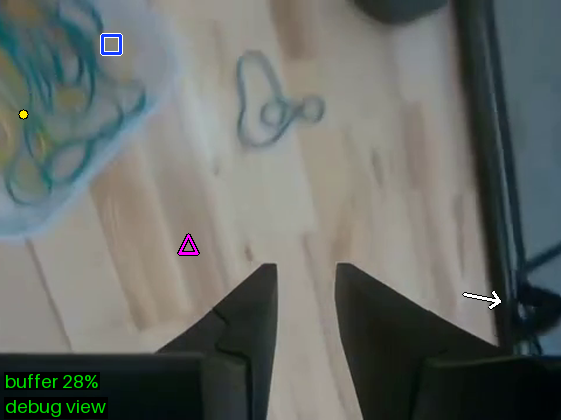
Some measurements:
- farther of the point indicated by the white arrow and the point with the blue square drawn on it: point indicated by the white arrow
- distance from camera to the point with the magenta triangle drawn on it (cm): 30
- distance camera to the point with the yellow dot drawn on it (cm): 24
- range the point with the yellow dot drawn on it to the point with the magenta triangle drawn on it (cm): 14
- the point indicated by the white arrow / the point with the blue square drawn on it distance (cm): 50
